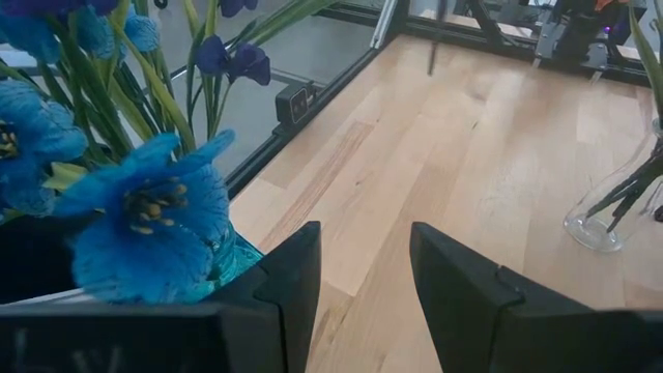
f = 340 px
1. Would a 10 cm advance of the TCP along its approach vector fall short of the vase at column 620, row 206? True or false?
true
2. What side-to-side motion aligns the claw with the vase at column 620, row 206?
29.5 cm right
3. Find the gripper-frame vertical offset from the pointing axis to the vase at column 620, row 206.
9.1 cm down
